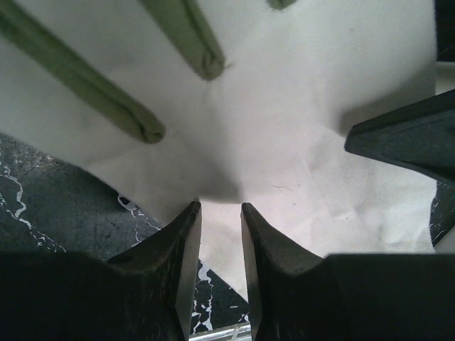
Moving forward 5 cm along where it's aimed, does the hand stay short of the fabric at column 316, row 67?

no

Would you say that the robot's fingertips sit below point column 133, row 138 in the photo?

Yes.

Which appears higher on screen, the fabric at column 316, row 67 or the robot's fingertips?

The fabric at column 316, row 67 is higher in the image.

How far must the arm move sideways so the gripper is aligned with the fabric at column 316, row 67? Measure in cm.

4.1 cm right, approximately.

